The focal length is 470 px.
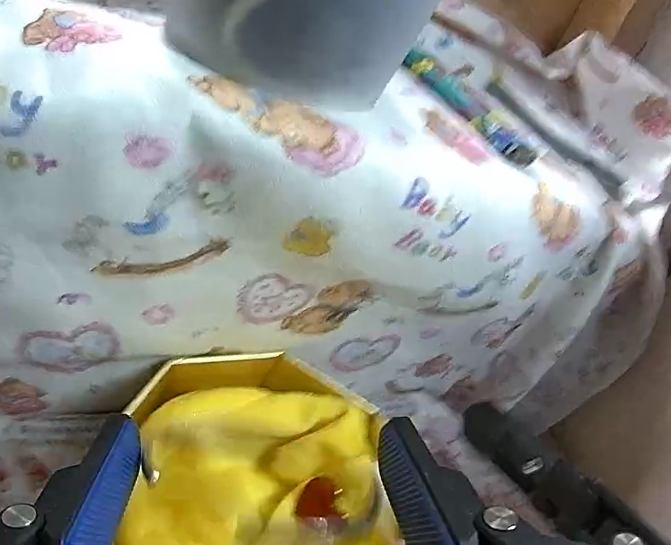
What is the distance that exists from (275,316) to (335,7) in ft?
0.35

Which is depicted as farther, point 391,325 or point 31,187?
point 391,325

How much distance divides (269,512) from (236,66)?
16.0cm

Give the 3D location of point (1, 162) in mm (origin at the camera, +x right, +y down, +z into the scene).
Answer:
(-73, -26, 84)

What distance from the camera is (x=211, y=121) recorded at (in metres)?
0.10

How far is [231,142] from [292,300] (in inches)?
2.90

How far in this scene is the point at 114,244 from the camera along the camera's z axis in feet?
0.38

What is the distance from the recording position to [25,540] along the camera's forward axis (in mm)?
54

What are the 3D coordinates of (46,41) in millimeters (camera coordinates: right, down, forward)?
(-69, -60, 92)

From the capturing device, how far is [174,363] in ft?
0.54

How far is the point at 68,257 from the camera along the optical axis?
113mm

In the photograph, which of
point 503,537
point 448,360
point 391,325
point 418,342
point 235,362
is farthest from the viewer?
point 448,360

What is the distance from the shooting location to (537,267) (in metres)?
0.20

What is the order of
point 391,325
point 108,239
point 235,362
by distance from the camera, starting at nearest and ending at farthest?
point 108,239 < point 235,362 < point 391,325

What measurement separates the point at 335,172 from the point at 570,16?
30.7 cm

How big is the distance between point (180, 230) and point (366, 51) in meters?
0.07

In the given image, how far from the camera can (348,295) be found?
175mm

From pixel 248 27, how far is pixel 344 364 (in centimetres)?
15.5

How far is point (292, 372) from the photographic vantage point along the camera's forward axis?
7.60 inches

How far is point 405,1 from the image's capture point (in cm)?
11.5

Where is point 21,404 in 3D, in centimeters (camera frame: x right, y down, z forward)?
(-12.2, 5.2, 15.1)

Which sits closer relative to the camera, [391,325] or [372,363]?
[391,325]

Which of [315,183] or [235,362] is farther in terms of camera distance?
[235,362]
